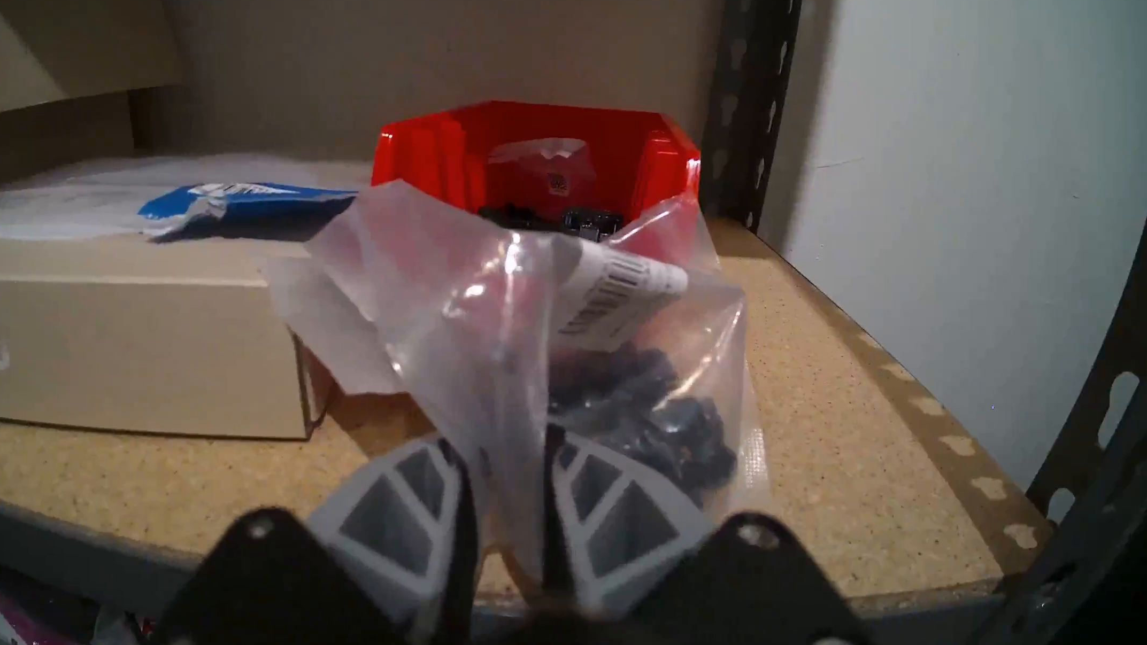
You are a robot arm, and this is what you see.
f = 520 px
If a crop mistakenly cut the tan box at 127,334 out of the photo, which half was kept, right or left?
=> right
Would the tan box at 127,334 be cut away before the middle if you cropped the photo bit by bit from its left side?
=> yes
